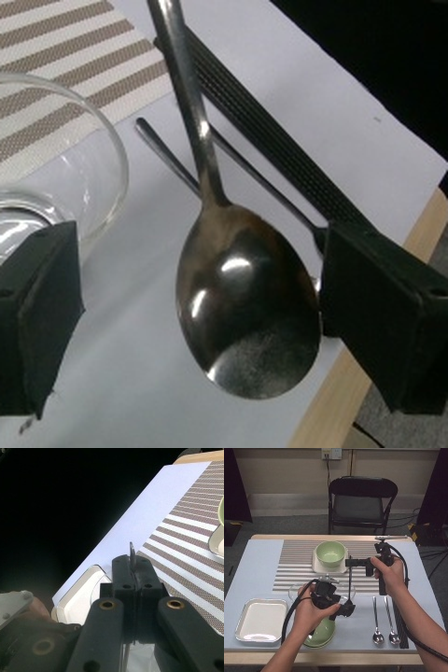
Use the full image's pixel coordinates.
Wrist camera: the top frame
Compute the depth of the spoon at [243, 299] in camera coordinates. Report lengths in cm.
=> 10 cm
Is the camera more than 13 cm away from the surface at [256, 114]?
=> yes
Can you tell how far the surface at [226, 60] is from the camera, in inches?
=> 13 in
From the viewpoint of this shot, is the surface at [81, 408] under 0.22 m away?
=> yes
